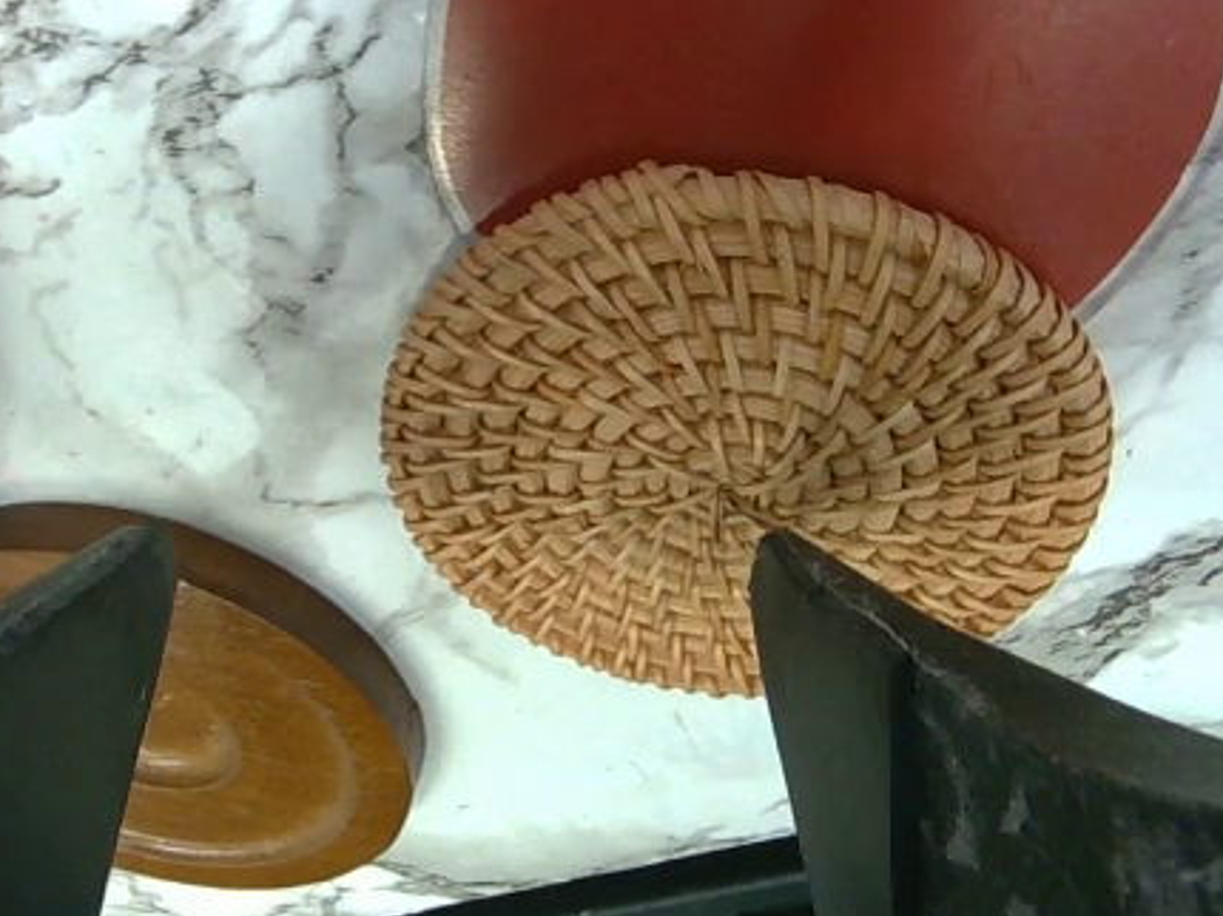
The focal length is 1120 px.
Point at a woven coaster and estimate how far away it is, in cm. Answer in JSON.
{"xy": [678, 362], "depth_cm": 14.4}
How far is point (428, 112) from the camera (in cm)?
13.6
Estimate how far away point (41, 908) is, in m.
0.11
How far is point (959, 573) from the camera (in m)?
0.16
